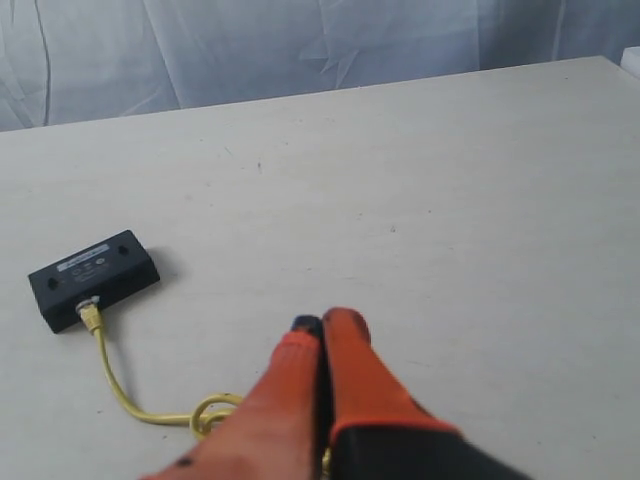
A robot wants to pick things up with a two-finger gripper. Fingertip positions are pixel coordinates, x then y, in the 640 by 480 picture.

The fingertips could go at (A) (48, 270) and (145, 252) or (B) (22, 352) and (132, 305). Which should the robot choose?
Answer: B

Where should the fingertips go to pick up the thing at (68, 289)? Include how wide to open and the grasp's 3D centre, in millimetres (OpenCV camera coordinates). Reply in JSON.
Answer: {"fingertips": [[69, 337], [119, 311]], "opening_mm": 36, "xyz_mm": [-159, 75, 354]}

